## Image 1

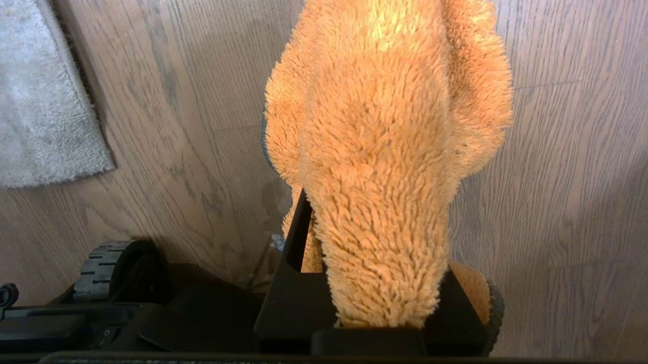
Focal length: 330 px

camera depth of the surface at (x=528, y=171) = 493 millimeters.
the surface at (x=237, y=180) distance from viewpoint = 498 millimeters.
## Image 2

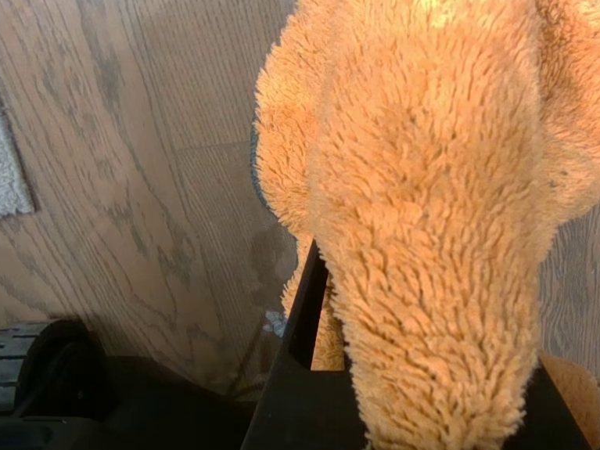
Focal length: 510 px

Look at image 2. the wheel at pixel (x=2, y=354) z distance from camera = 471 millimeters.
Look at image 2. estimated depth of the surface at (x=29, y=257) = 542 millimeters.
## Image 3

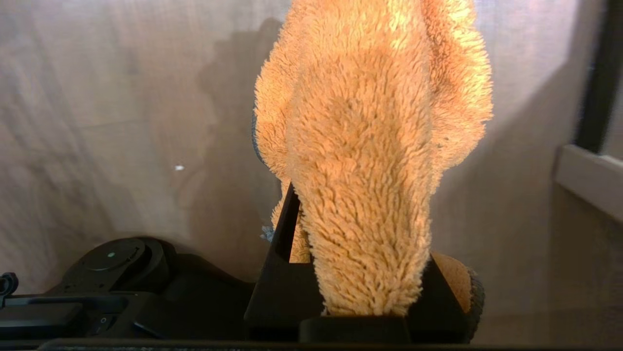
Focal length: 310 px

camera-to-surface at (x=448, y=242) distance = 548 millimeters.
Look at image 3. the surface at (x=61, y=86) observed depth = 447 millimeters.
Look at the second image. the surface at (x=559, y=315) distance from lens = 516 millimeters.
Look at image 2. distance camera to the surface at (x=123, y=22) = 442 millimeters.
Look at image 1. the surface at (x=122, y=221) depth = 529 millimeters.
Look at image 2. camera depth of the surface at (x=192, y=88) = 457 millimeters.
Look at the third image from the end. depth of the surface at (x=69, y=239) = 544 millimeters.
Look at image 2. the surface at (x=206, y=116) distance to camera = 466 millimeters.
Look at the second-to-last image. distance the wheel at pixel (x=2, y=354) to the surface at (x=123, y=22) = 311 millimeters.
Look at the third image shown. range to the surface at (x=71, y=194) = 515 millimeters.
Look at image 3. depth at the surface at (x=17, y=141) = 481 millimeters.
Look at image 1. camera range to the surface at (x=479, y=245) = 546 millimeters.
